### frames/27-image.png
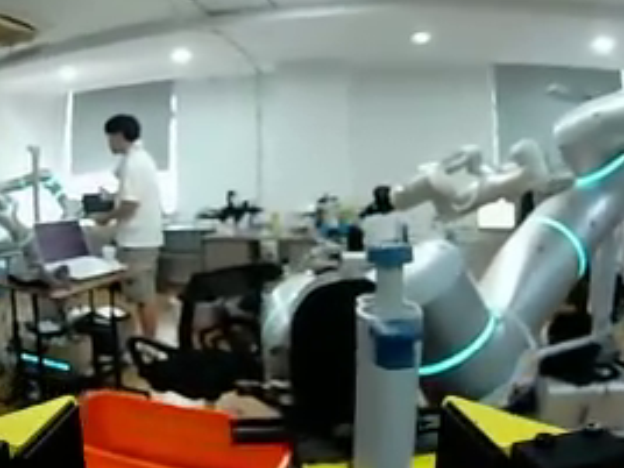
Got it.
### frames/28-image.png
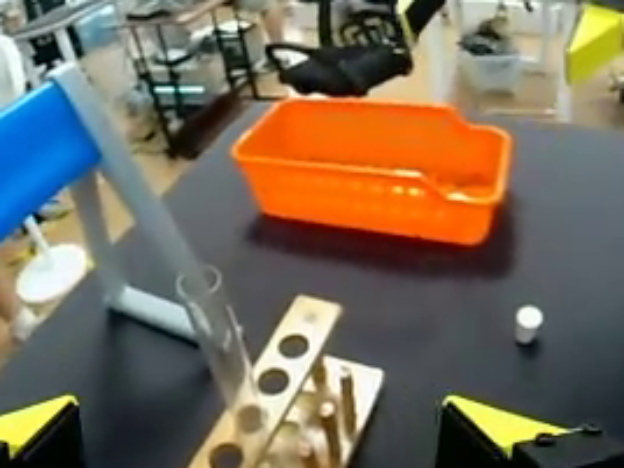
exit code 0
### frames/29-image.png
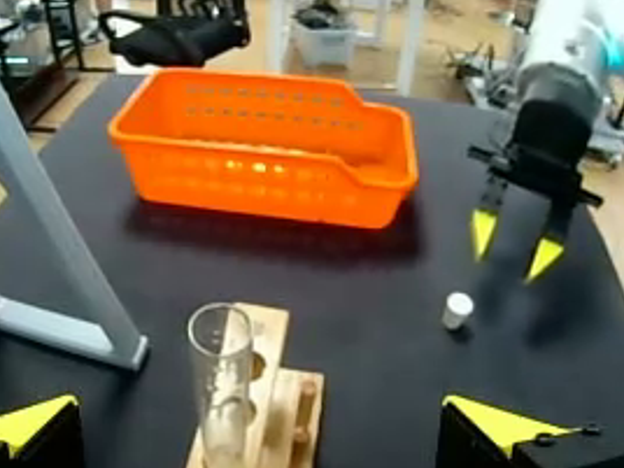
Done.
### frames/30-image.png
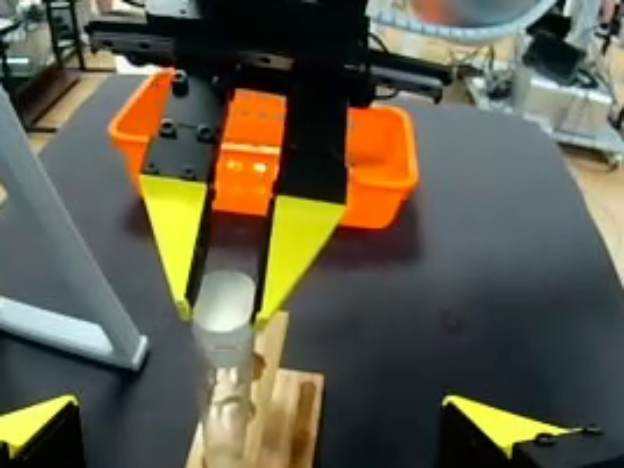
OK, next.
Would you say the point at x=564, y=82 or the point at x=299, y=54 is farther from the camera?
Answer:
The point at x=564, y=82 is the more distant one.
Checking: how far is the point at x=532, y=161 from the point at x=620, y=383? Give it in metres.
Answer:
About 0.34 meters.
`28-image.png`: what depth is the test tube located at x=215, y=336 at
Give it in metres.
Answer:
0.23 meters or so.
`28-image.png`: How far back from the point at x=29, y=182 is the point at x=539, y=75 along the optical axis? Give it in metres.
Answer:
The gap is 2.32 meters.
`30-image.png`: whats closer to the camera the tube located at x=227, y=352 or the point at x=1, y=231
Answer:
The nearer one is the tube located at x=227, y=352.
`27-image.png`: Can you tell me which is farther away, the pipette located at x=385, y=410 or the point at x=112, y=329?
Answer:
That's the point at x=112, y=329.
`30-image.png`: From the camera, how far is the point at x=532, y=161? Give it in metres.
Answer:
Depth: 0.62 meters.
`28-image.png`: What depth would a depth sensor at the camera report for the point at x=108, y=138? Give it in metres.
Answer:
Its depth is about 0.33 meters.
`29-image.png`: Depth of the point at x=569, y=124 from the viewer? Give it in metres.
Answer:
Maybe 0.36 meters.
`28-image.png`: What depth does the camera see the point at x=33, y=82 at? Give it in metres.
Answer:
I'd say 3.07 meters.
